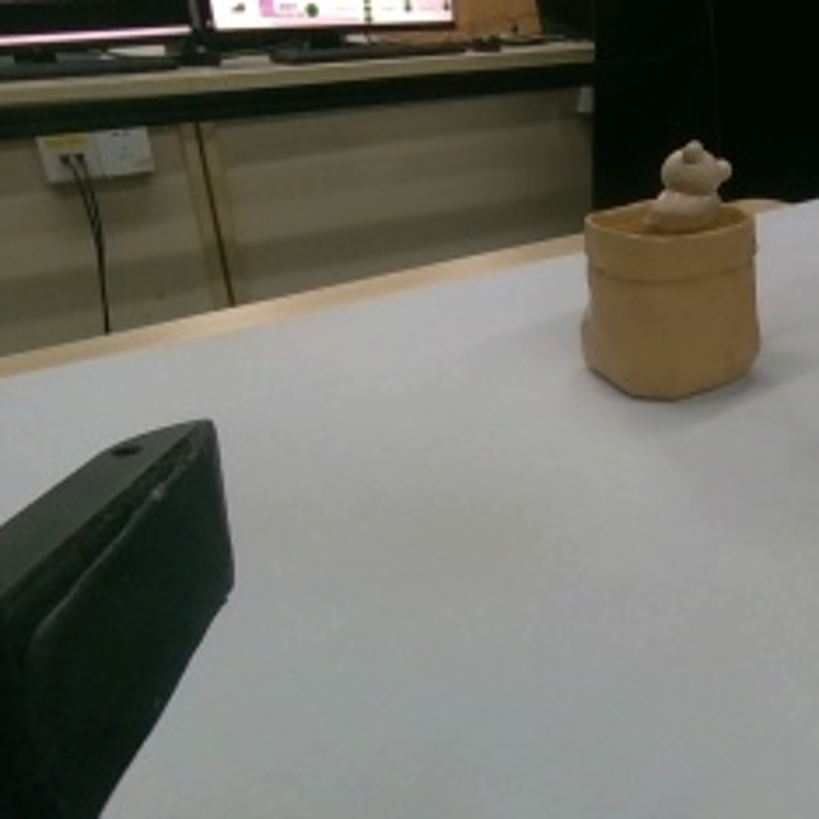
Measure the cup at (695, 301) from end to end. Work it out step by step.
True span: about 7.7 cm
Edges: (589, 301), (757, 301)
Apparent span = 757 - 589 = 168 px
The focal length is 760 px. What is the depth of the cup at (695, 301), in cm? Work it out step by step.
Distance = focal length * true span / apparent span = 760 * 7.7 / 168 = 34.8 cm
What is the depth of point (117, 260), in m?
1.370
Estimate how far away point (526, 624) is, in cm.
22.4
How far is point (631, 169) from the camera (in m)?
1.440
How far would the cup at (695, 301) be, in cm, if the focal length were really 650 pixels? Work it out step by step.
Distance = focal length * true span / apparent span = 650 * 7.7 / 168 = 29.8 cm
